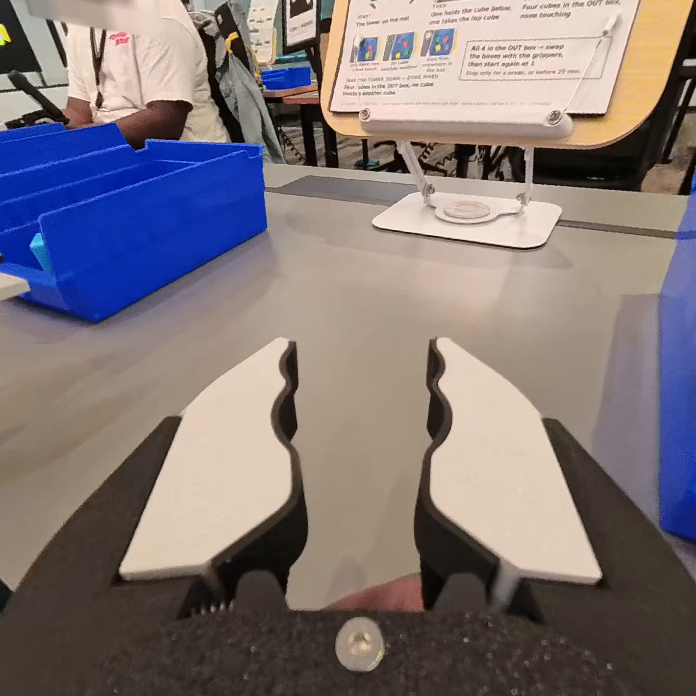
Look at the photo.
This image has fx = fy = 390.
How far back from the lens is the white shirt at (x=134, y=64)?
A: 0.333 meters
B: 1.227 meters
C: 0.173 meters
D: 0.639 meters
B: 1.227 meters
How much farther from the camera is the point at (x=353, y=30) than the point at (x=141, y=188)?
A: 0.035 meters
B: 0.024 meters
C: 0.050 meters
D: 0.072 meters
D: 0.072 meters
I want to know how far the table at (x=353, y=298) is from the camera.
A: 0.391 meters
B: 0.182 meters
A: 0.391 meters
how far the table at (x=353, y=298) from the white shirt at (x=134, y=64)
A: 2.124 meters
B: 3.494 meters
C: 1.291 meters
C: 1.291 meters
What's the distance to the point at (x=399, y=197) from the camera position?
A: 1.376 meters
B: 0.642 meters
B: 0.642 meters
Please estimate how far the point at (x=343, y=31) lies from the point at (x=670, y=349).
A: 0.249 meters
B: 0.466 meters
B: 0.466 meters
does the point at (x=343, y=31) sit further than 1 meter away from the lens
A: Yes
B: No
B: No
